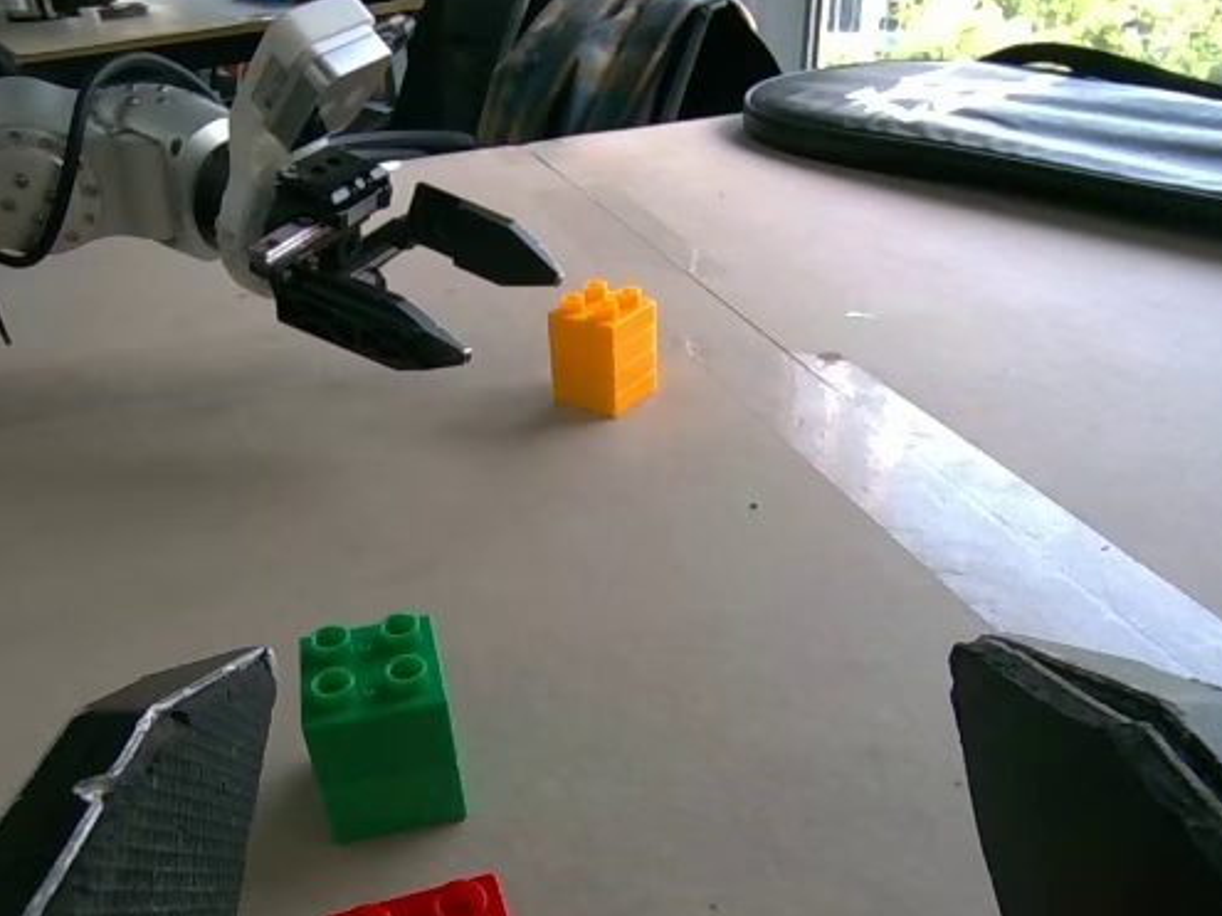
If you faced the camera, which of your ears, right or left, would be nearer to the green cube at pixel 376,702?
Right.
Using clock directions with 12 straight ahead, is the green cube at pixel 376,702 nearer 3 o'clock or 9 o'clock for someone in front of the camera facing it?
3 o'clock.
